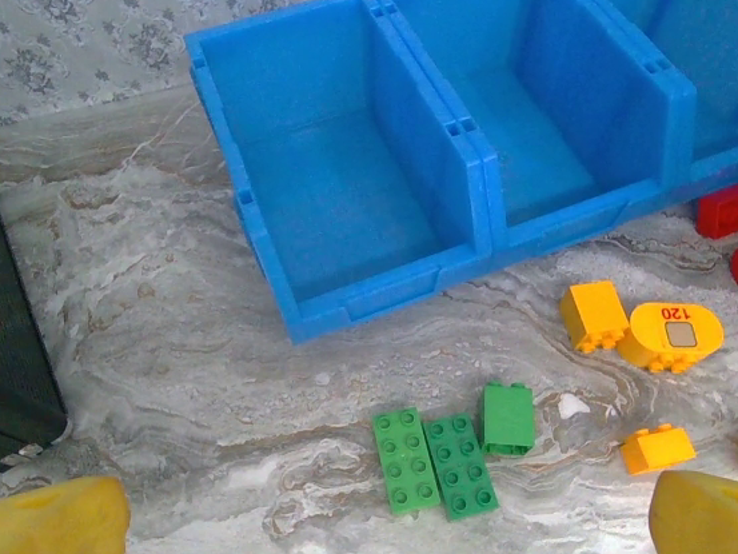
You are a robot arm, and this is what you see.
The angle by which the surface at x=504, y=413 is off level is 2°.
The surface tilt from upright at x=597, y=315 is 87°.
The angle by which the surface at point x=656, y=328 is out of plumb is 88°.
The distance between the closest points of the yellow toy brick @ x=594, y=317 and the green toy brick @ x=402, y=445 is 12.6 cm.
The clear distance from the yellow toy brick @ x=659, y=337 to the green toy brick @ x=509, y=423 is 8.2 cm.
